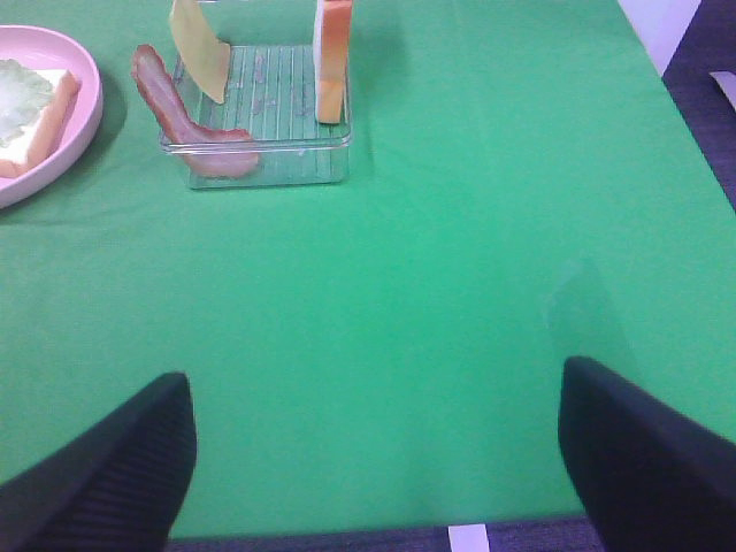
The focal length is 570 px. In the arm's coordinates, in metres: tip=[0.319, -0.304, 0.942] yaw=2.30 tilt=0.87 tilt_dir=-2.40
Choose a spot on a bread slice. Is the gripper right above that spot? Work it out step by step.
Bread slice: pixel (31, 146)
Where the gripper would land: (362, 508)
Error right in the picture ≈ -0.245 m
Error up in the picture ≈ 0.250 m
Picture right, in the arm's axes = (cos(yaw), sin(yaw)) = (cos(2.30), sin(2.30)) = (-0.666, 0.746)
Picture up, in the arm's axes = (-sin(yaw), cos(yaw)) = (-0.746, -0.666)
Move = error right * picture right + error up * picture up = -0.245 * (-0.666, 0.746) + 0.250 * (-0.746, -0.666) = (-0.023, -0.349) m
New position = tip + move = (0.319, -0.304) + (-0.023, -0.349) = (0.296, -0.653) m
Length of the move = sqrt((-0.023)^2 + (-0.349)^2) = 0.350 m
Lined up (within 0.02 m)? 0.350 >= 0.02, so no
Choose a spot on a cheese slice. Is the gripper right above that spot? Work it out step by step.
Cheese slice: pixel (330, 25)
Where the gripper would land: (362, 508)
Error right in the picture ≈ -0.022 m
Error up in the picture ≈ 0.296 m
Picture right, in the arm's axes = (cos(yaw), sin(yaw)) = (cos(2.30), sin(2.30)) = (-0.666, 0.746)
Picture up, in the arm's axes = (-sin(yaw), cos(yaw)) = (-0.746, -0.666)
Move = error right * picture right + error up * picture up = -0.022 * (-0.666, 0.746) + 0.296 * (-0.746, -0.666) = (-0.206, -0.214) m
New position = tip + move = (0.319, -0.304) + (-0.206, -0.214) = (0.113, -0.518) m
Length of the move = sqrt((-0.206)^2 + (-0.214)^2) = 0.297 m
Lined up (within 0.02 m)? 0.297 >= 0.02, so no
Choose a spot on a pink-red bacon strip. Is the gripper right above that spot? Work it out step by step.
Pink-red bacon strip: pixel (156, 89)
Where the gripper would land: (362, 508)
Error right in the picture ≈ -0.139 m
Error up in the picture ≈ 0.257 m
Picture right, in the arm's axes = (cos(yaw), sin(yaw)) = (cos(2.30), sin(2.30)) = (-0.666, 0.746)
Picture up, in the arm's axes = (-sin(yaw), cos(yaw)) = (-0.746, -0.666)
Move = error right * picture right + error up * picture up = -0.139 * (-0.666, 0.746) + 0.257 * (-0.746, -0.666) = (-0.099, -0.275) m
New position = tip + move = (0.319, -0.304) + (-0.099, -0.275) = (0.220, -0.579) m
Length of the move = sqrt((-0.099)^2 + (-0.275)^2) = 0.292 m
Lined up (within 0.02 m)? 0.292 >= 0.02, so no
